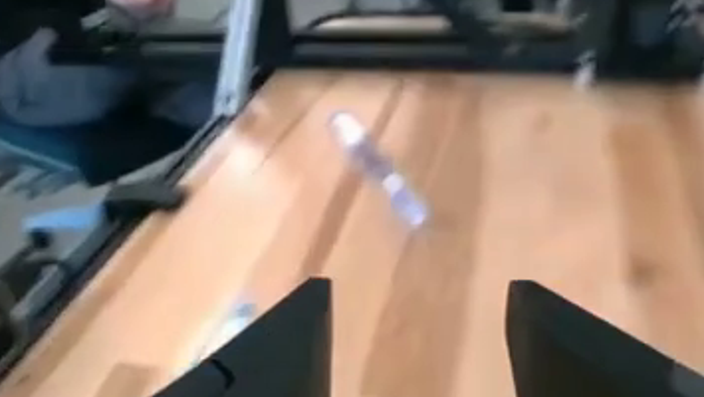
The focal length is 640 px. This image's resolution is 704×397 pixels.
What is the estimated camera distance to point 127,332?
362mm

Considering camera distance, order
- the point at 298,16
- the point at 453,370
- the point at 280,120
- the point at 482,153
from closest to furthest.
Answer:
the point at 453,370
the point at 482,153
the point at 280,120
the point at 298,16

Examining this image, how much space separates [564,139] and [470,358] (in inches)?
9.58

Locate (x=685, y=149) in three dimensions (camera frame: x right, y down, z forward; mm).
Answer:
(250, -36, 478)

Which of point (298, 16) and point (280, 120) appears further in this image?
point (298, 16)

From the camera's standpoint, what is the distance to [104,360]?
0.35 meters

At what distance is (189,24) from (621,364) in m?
0.76

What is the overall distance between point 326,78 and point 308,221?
0.25 meters

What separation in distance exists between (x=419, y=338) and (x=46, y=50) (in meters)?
0.61

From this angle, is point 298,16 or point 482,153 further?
point 298,16

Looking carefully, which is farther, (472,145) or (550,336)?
(472,145)

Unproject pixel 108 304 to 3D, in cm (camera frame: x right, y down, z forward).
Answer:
(-14.4, 6.3, 38.3)

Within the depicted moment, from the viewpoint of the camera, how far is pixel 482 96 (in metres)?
0.58

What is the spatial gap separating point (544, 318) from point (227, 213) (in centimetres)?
38.4

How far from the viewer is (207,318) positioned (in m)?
0.37

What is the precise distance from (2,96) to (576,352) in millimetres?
1369

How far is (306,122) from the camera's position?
1.862ft

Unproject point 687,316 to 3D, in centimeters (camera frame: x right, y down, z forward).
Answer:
(17.7, 6.2, 33.7)

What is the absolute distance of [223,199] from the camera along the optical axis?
0.47 meters

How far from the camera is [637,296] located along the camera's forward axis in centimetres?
35.3

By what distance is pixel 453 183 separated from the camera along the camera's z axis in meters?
0.46

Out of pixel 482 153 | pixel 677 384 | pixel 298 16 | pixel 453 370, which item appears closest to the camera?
pixel 677 384

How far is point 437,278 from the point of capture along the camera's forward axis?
380mm
